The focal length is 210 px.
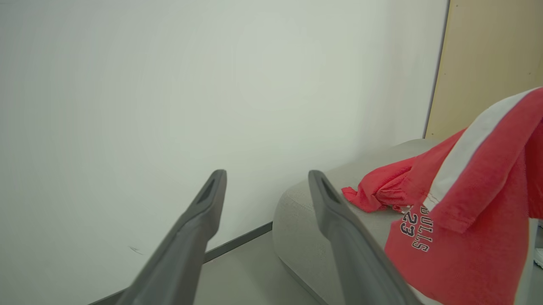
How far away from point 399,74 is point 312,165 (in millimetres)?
870

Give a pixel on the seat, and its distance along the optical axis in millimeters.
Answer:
[305,212], 600 millimeters

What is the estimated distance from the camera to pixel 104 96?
556 millimetres

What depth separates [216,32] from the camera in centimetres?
68.3

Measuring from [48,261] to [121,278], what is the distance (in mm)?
214

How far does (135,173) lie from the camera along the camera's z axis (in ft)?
2.101

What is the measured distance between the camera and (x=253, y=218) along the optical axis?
3.115 ft

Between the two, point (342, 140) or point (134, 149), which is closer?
point (134, 149)

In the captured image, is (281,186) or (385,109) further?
(385,109)

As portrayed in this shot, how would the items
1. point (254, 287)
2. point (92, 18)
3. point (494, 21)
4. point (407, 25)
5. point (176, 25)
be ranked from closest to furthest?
point (92, 18) → point (176, 25) → point (254, 287) → point (494, 21) → point (407, 25)

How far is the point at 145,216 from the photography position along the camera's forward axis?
26.87 inches

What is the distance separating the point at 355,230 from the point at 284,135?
887 mm

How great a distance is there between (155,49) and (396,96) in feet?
4.654

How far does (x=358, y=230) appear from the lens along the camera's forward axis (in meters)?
0.067

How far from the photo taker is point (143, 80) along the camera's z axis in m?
0.600

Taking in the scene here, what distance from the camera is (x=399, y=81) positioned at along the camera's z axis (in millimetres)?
1364

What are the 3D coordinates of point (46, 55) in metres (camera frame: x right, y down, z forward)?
(-0.542, -0.222, 0.469)

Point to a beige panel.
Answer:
(488, 63)

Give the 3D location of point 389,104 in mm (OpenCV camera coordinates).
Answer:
(794, -285, 1399)
